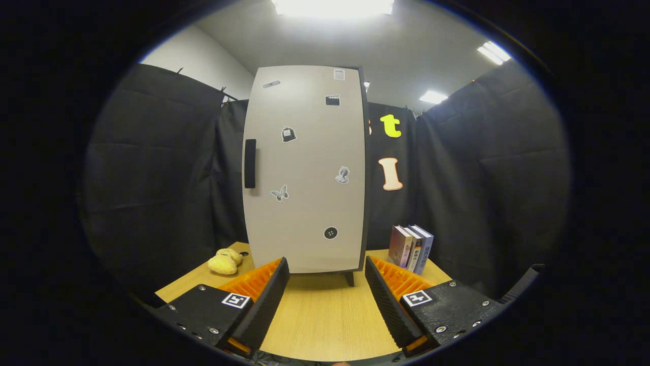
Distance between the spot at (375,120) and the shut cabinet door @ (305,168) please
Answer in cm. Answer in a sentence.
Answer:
I'd say 135.3 cm.
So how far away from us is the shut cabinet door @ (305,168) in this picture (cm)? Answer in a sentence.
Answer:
I'd say 40.3 cm.
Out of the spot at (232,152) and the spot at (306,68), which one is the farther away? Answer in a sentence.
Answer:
The spot at (232,152) is further away.
